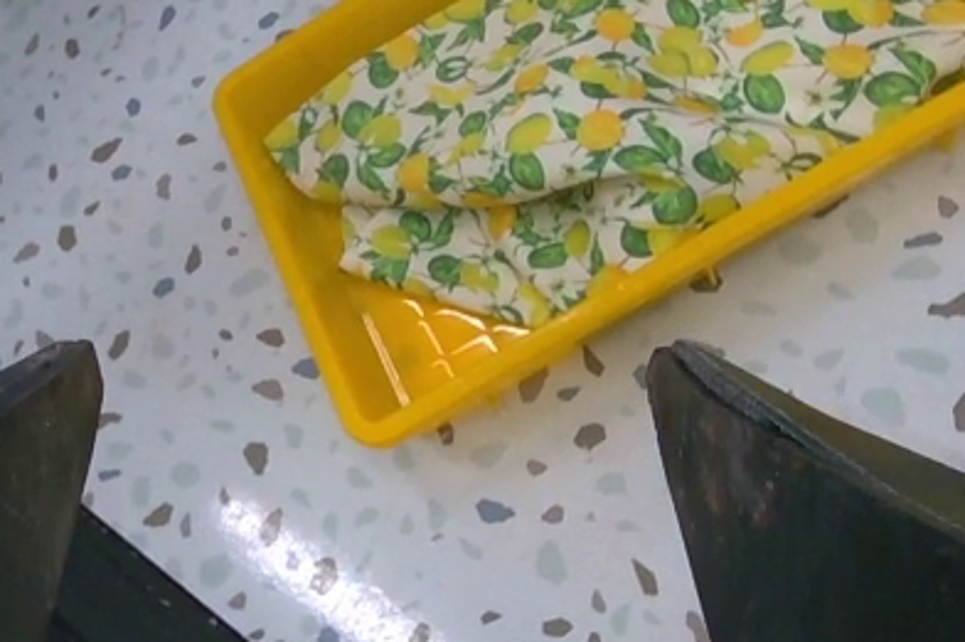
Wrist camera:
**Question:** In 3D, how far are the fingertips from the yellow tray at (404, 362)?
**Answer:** 38.2 centimetres.

